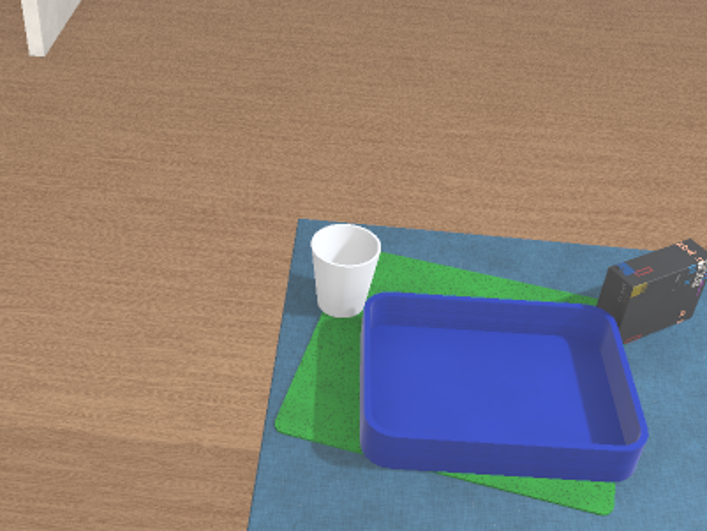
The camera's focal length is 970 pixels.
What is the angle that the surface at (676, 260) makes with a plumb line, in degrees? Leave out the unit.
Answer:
89
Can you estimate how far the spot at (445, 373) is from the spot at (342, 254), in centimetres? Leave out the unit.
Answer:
19.0
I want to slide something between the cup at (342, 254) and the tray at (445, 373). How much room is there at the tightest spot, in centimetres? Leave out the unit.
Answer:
1.7
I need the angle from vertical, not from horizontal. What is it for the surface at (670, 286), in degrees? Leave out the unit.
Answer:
0
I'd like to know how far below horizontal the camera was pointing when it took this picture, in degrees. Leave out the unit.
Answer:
39
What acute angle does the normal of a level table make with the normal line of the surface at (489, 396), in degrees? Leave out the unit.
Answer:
0
